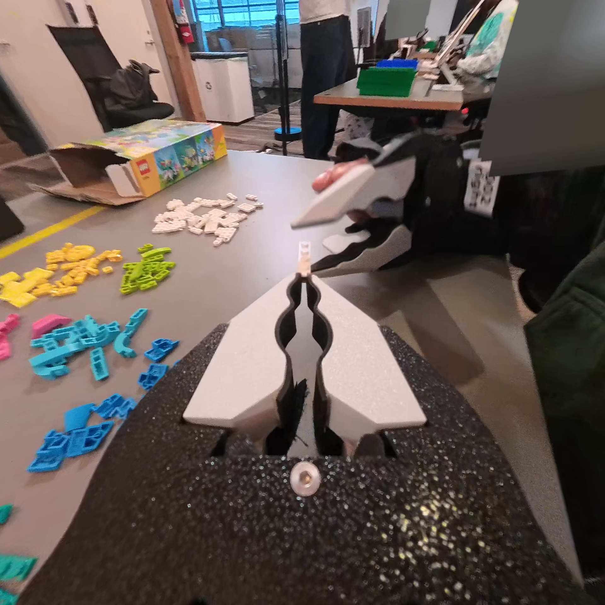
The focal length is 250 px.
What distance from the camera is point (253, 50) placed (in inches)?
167.15

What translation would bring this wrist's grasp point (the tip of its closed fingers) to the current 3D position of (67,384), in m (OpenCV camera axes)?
(-0.184, 0.079, 0.046)

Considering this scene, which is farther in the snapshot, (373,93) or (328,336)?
(373,93)

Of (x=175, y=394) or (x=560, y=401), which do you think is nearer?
(x=175, y=394)

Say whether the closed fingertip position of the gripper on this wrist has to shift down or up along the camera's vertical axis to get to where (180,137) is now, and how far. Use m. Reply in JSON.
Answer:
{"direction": "up", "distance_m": 0.297}

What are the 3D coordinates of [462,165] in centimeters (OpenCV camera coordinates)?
(12.9, -11.0, 20.4)

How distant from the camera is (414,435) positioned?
0.06m

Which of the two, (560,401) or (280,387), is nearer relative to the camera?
(280,387)

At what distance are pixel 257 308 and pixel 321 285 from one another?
34mm

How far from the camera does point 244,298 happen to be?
0.26 metres

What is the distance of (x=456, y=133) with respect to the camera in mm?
2734

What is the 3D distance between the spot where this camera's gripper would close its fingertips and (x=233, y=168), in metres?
0.50

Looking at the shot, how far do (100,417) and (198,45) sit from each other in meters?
5.93

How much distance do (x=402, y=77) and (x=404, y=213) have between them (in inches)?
63.81

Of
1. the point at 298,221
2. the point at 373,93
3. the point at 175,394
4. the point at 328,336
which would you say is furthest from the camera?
the point at 373,93

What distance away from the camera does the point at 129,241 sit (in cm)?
34.3

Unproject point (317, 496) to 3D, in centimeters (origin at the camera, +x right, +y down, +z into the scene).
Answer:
(0.3, 3.6, 4.7)

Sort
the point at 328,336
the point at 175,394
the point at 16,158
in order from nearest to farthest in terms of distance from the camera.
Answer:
the point at 175,394, the point at 328,336, the point at 16,158

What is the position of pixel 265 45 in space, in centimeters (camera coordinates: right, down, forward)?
(-61.6, -423.7, 418.6)

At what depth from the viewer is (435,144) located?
0.18 metres

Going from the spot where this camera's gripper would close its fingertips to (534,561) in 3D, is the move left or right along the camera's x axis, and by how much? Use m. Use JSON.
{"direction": "right", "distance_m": 0.039}

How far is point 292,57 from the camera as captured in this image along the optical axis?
196.19 inches

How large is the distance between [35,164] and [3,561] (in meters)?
4.03

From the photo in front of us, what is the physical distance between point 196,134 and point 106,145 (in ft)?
0.52

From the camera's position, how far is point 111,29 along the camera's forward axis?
10.404ft

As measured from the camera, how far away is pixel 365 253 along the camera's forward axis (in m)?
0.19

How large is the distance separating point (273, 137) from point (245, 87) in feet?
4.13
